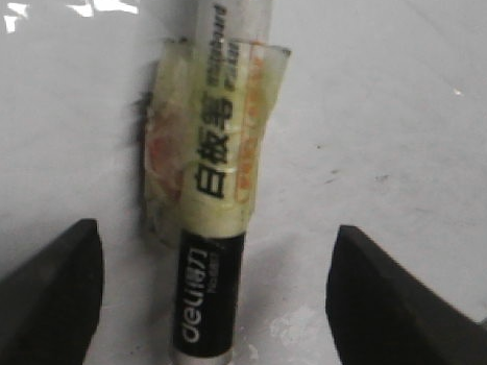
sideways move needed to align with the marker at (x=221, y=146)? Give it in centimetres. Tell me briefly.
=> Measured left/right from the fingertips, the marker at (x=221, y=146) sits 0.1 cm right.
